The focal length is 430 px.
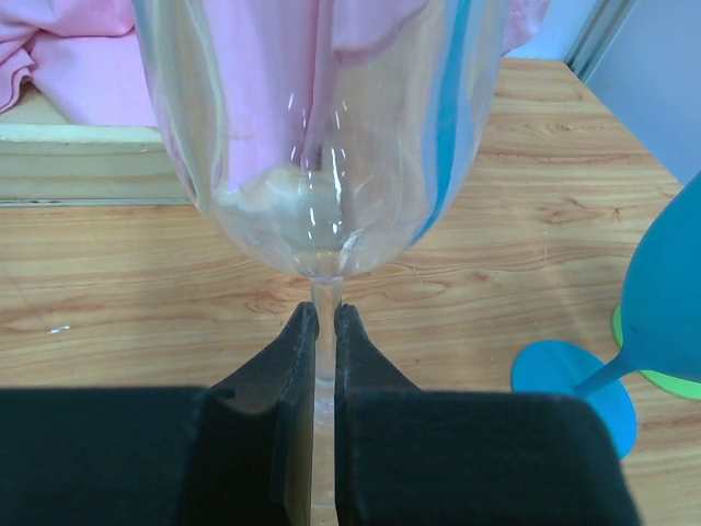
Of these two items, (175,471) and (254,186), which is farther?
(254,186)

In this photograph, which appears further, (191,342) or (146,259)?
(146,259)

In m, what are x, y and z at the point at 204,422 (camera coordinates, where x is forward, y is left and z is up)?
(0.035, 0.012, -0.013)

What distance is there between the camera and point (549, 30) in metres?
0.555

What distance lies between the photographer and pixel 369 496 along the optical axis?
29 mm

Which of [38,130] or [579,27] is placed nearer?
[38,130]

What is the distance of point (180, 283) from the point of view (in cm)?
25.5

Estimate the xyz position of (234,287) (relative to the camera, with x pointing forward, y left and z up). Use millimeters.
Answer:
(260, 68, -17)

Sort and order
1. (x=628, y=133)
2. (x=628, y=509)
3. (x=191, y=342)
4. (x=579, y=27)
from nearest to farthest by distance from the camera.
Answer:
(x=628, y=509)
(x=191, y=342)
(x=628, y=133)
(x=579, y=27)

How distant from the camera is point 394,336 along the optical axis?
25.6 cm

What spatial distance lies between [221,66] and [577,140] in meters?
0.455

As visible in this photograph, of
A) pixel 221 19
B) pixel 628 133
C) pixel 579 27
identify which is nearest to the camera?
pixel 221 19

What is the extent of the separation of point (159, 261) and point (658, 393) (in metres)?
0.319

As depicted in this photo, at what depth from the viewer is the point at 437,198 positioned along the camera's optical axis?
0.099 metres

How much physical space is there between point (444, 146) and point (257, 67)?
41mm

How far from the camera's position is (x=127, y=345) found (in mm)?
226

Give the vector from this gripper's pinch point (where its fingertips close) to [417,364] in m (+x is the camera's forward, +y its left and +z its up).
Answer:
(0.098, -0.047, -0.041)

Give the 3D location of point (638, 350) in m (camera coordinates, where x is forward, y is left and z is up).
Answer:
(0.188, -0.130, -0.040)

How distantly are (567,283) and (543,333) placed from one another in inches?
2.15

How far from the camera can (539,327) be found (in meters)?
0.278

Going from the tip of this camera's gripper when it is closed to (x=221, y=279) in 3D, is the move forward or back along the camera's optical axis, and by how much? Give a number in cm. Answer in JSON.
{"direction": "forward", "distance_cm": 11.3}

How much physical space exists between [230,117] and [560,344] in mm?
258

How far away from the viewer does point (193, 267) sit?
26.4 centimetres

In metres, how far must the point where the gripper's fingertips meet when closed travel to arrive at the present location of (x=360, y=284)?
0.129

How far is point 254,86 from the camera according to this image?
3.09 inches

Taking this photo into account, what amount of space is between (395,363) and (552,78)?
1.501 feet

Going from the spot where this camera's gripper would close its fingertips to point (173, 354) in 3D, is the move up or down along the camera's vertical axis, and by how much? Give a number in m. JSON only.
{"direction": "down", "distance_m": 0.031}
